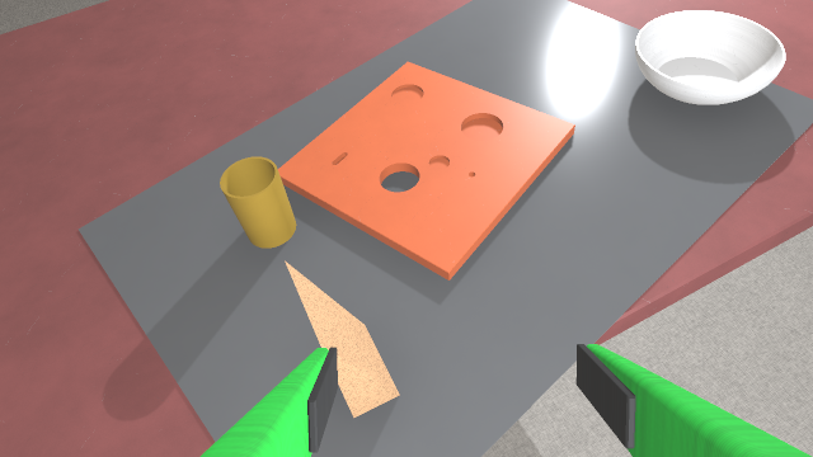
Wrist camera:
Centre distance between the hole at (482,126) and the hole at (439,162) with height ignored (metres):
0.059 metres
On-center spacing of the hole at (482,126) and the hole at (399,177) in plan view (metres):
0.095 metres
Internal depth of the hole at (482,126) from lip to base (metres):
0.006 metres
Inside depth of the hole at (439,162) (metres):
0.003 metres
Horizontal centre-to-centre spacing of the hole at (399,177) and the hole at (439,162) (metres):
0.038 metres
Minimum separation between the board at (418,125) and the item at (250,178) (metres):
0.021 metres
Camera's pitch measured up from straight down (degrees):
40 degrees
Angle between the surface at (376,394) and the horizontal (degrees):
90 degrees
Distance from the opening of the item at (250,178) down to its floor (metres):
0.060 metres
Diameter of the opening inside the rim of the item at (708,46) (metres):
0.119 metres
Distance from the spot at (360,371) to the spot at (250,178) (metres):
0.203 metres
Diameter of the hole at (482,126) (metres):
0.038 metres
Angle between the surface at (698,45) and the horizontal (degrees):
42 degrees
